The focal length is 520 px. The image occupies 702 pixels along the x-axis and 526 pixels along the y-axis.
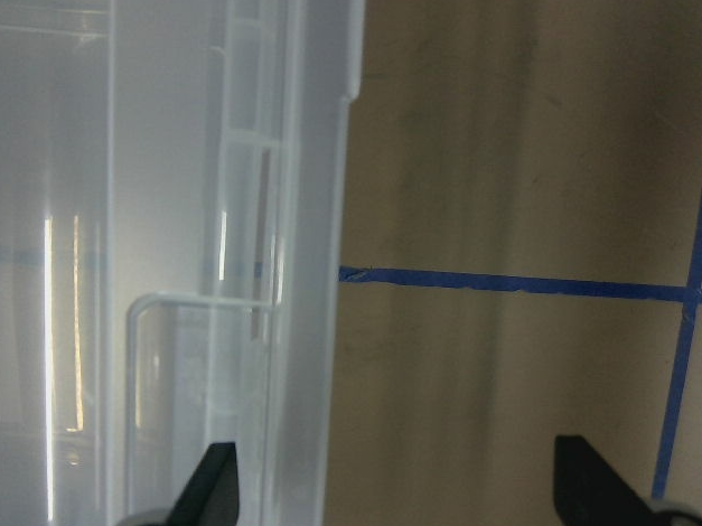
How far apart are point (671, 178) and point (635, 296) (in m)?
0.077

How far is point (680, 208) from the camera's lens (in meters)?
0.326

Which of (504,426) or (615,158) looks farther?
(504,426)

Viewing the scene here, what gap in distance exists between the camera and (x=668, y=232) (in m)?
0.329

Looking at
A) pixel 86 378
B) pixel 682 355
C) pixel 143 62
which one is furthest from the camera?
pixel 682 355

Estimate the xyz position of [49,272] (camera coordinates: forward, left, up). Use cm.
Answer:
(30.4, 17.6, -0.6)

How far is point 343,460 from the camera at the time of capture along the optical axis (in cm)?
34.1

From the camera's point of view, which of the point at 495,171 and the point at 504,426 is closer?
the point at 495,171

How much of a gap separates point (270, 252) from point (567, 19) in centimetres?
22.1

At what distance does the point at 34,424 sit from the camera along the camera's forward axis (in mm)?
315

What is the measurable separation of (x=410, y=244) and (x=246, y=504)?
7.38 inches

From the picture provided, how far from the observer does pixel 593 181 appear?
0.320m

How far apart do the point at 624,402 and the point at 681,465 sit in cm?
6.6

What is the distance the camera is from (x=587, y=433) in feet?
1.144

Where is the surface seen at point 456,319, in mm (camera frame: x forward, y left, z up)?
(330, -67, -36)

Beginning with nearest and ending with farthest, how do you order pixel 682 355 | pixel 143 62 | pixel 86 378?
1. pixel 143 62
2. pixel 86 378
3. pixel 682 355

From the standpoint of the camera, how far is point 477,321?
0.331m

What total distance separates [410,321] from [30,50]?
0.266 metres

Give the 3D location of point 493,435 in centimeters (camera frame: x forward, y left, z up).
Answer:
(34.5, -9.4, -11.5)

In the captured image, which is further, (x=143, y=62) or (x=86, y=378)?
(x=86, y=378)

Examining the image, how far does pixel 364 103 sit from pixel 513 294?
5.91 inches

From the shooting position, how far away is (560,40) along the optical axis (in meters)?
0.305

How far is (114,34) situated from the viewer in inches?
11.18
